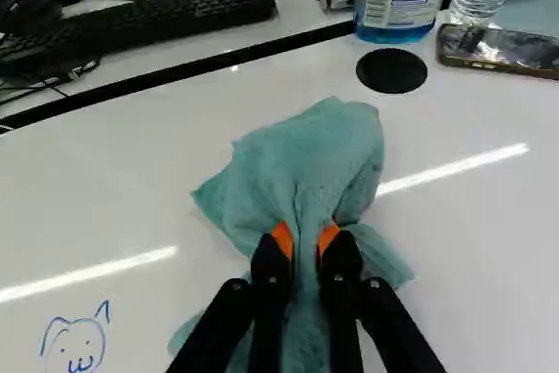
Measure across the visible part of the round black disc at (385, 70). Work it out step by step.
Actual span ≈ 8.9 cm
Edges: (356, 70), (426, 70)
Span in pixels = 426 - 356 = 70 px
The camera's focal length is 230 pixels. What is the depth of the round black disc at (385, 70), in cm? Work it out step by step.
Distance = focal length · actual span / span in pixels = 230 · 8.9 / 70 = 29.2 cm
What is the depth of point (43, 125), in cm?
31.0
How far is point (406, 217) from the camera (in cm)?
21.4
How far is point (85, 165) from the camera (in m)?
0.271
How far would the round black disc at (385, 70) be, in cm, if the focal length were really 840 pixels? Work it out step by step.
Distance = focal length · actual span / span in pixels = 840 · 8.9 / 70 = 106.8 cm
